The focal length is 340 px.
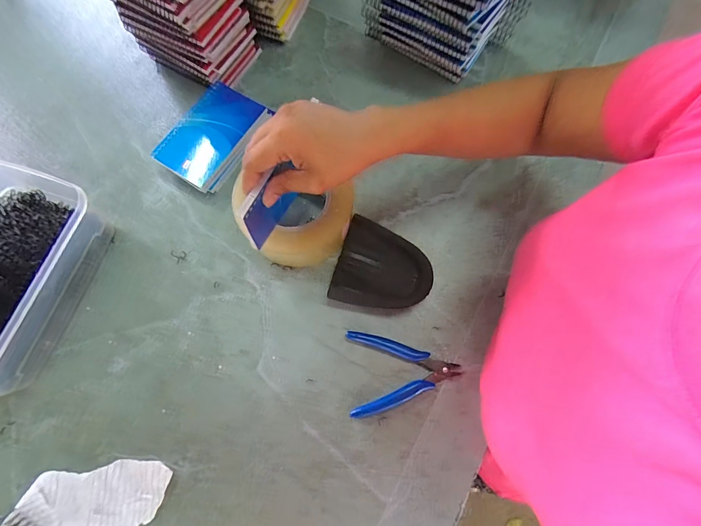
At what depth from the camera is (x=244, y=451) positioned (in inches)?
13.54

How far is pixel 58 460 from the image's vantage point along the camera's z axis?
33.8 cm

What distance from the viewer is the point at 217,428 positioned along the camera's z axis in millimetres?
349

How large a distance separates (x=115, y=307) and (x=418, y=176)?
391 millimetres

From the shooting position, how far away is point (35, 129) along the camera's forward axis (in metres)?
0.46

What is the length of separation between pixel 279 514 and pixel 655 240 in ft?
1.24

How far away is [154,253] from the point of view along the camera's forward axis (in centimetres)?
40.3

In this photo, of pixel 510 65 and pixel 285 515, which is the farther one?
pixel 510 65

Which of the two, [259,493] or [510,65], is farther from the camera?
[510,65]

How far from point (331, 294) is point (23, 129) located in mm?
487

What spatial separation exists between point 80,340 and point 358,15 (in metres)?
0.55

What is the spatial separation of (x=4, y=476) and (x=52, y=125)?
427 millimetres

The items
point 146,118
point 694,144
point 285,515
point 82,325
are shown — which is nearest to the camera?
point 694,144

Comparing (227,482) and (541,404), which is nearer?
(541,404)

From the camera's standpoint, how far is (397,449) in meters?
0.34

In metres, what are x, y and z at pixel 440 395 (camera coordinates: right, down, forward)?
(0.096, 0.140, 0.357)

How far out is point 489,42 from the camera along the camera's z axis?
19.28 inches

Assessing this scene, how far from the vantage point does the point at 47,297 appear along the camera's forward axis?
36.1 centimetres

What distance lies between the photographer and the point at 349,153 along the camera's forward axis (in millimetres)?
257

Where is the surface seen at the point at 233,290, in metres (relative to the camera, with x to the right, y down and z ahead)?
(-0.135, 0.032, 0.389)

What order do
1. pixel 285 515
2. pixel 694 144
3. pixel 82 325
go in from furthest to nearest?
pixel 82 325
pixel 285 515
pixel 694 144

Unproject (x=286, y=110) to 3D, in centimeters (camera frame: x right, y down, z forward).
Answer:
(-4.6, -11.1, 24.5)

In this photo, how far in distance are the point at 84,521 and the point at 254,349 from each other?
22.1 centimetres
